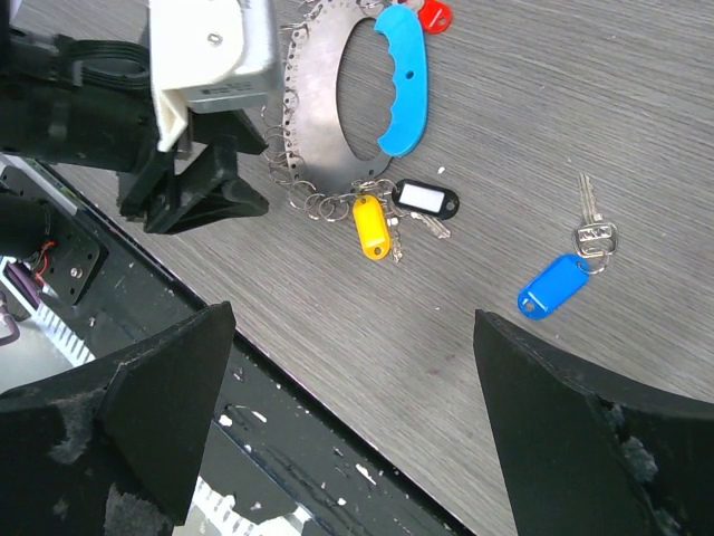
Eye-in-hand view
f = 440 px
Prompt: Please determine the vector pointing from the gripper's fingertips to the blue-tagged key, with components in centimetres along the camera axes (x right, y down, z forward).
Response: [13.0, -1.3, 11.6]

